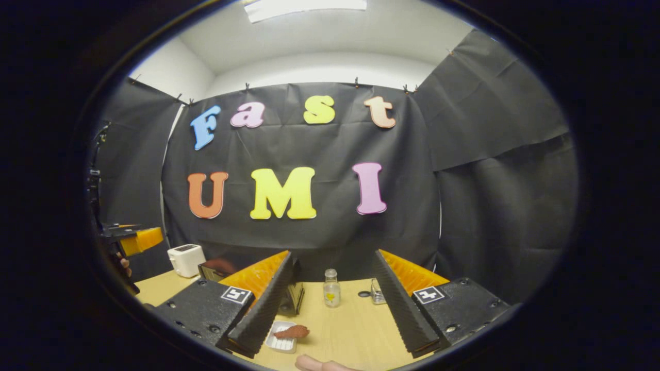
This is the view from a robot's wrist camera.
Input: Depth difference? the point at <279, 229> vs. the point at <336, 294>. I need it in cm.
Output: 36.1cm
Input: Determine whether the point at <242, 118> is positioned farther from the camera than the point at <465, 149>. True or false?
Output: true
Input: From the viewpoint of this shot, is the point at <372, 199> under 40cm away? True or false?
Output: false
Input: does the camera sit more than 37cm from the point at <268, 255>
True or false?
Output: true
Input: What is the distance between the camera and the point at <199, 199>? I need it in cm.
Output: 78.7cm
Input: Estimate how far the point at <199, 199> lies from the point at <336, 294> in the physical scene. I need it in cm.
Output: 95.5cm
Input: distance from the point at <242, 118> to the point at <465, 149>? I need it in cm.
Output: 136.2cm
